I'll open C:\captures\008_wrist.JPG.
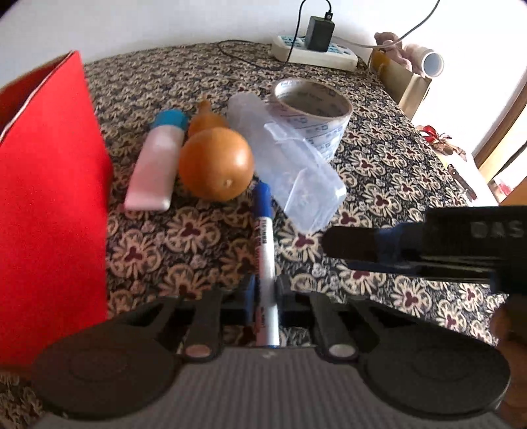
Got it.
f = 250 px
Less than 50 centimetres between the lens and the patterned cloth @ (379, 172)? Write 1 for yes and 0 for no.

1

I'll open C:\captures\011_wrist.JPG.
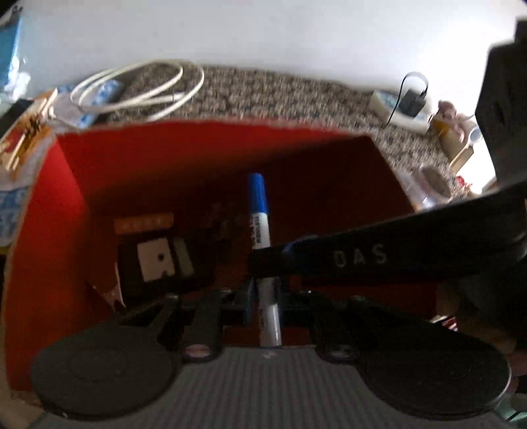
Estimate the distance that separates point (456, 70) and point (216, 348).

~86.7 centimetres.

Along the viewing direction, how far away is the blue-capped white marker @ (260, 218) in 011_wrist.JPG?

~14.3 centimetres.

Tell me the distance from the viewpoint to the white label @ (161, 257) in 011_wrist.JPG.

~21.3 centimetres.

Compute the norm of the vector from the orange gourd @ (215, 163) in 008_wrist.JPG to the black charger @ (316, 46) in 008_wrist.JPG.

~36.4 centimetres.

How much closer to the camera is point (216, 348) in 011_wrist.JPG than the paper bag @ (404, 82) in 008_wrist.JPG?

31.4 centimetres.

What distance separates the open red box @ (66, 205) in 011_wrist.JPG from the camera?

~15.7 centimetres.

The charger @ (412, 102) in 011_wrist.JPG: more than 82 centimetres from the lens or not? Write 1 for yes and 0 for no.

0

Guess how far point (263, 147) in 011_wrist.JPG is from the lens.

~21.1 centimetres.

